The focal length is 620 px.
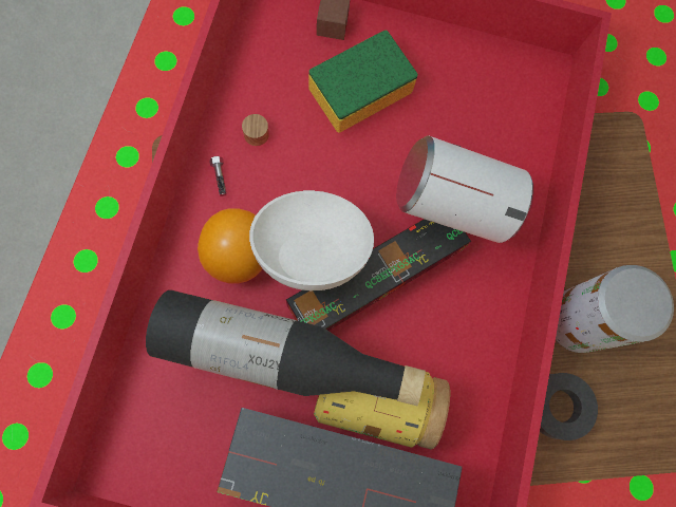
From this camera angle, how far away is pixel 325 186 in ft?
2.176

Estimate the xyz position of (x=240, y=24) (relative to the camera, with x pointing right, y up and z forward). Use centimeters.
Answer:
(-11.0, 25.8, 70.3)

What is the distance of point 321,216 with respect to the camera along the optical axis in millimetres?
610

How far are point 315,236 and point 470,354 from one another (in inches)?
7.76

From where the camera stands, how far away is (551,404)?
24.52 inches

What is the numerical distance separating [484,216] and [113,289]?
339 millimetres

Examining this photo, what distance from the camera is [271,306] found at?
63.0cm

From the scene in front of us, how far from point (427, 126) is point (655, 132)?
26.0 centimetres

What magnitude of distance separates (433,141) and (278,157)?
18.5 cm

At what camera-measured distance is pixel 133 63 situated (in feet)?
2.259

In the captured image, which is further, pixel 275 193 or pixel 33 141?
pixel 33 141

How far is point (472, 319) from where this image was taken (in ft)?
2.091

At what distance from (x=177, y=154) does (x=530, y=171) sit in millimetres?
375

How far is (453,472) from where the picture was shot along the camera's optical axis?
53.2cm

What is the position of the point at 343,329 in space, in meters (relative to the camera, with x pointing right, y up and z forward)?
(0.006, -0.076, 0.628)

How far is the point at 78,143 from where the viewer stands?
1.627 metres

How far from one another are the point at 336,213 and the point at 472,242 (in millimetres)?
155

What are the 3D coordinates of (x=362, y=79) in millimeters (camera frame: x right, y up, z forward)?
(26, 182, 652)

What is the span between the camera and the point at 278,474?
0.523m
